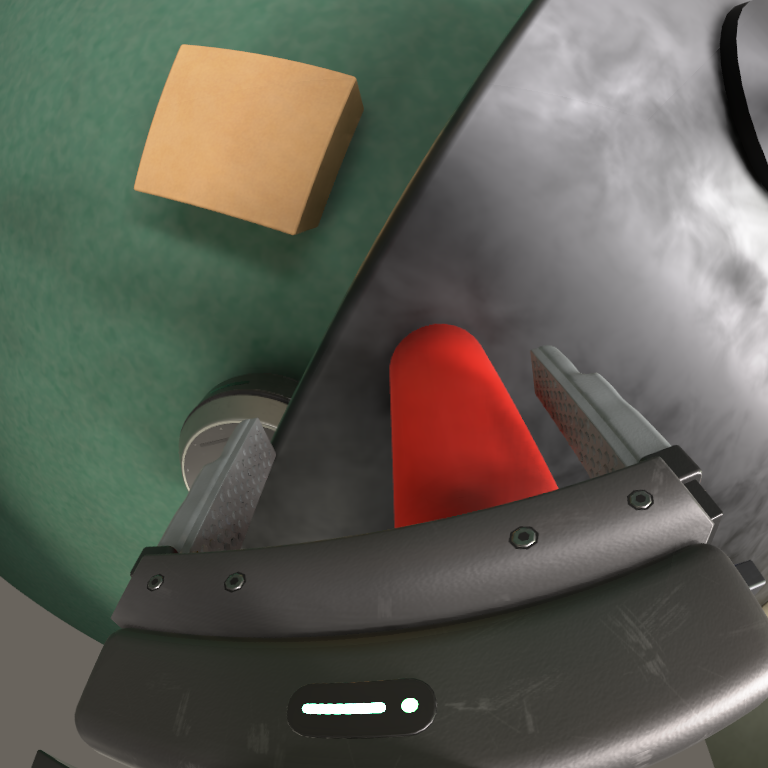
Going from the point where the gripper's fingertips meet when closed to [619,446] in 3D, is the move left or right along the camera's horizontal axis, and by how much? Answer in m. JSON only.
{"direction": "right", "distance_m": 0.052}

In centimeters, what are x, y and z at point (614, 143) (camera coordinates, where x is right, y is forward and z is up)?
(14.6, 18.4, 15.2)

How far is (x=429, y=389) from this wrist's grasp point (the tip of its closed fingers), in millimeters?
26

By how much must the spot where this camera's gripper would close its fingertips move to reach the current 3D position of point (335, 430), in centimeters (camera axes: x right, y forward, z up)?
(-3.9, 12.3, -2.4)

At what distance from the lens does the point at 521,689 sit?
0.109 ft

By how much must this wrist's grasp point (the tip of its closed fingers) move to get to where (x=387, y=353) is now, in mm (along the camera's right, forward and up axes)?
(-2, 97, 28)

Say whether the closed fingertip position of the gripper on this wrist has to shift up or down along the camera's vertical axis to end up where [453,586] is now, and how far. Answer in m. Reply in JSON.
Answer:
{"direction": "down", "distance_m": 0.021}

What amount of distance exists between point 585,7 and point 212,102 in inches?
29.87

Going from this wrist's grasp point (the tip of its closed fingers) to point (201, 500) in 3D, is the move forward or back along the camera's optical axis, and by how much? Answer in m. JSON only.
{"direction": "back", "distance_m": 0.043}

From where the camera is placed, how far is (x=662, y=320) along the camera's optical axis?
23.5 centimetres

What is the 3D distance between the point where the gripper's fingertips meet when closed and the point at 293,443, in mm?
151

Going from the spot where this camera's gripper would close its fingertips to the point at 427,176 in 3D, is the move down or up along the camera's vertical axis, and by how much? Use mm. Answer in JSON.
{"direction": "up", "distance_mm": 128}

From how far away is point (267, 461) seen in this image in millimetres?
153

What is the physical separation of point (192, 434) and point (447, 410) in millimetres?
1026

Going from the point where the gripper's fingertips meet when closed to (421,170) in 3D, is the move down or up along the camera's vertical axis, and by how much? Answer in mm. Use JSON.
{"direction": "up", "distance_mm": 133}

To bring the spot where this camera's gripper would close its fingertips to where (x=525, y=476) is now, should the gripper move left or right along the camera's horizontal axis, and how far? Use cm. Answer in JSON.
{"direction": "right", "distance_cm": 4.0}

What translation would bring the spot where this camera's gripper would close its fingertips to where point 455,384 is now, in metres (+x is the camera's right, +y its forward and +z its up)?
(0.027, 0.015, 0.008)

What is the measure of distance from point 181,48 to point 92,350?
3.504ft

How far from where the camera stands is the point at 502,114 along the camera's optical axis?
182 mm

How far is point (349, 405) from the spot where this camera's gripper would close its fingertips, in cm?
11.8
